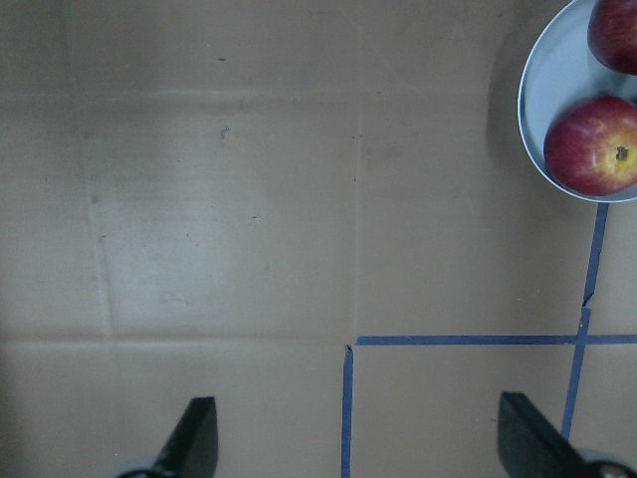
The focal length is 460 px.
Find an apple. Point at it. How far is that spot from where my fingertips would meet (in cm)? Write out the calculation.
Where the fingertips would meet: pixel (355, 408), depth ≈ 16.0 cm
Apple: pixel (591, 136), depth ≈ 34.9 cm
Forward = object depth - fingertip depth = 34.9 - 16.0 = 18.9 cm
Right of the fingertips ≈ 19.2 cm
Down from the fingertips ≈ -13.5 cm
Distance = sqrt(forward^2 + right^2 + down^2) = sqrt(18.9^2 + 19.2^2 + (-13.5)^2) = 30.1 cm
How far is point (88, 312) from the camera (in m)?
0.46
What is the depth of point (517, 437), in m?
0.13
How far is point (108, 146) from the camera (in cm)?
41.3
